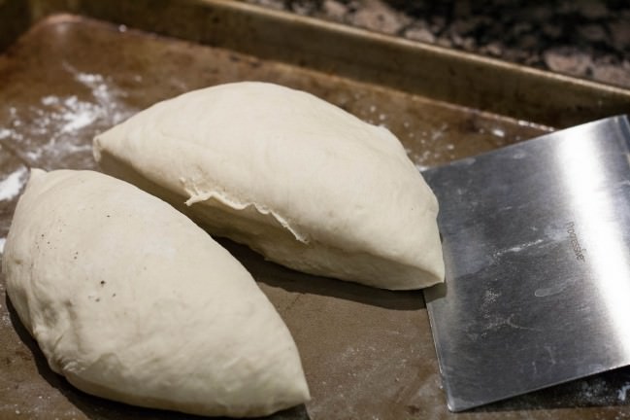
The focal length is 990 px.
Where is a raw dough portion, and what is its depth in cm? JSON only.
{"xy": [286, 181], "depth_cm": 49.0}
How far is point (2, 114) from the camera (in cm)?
60.4
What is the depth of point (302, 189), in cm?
48.8
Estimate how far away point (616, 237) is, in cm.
49.7
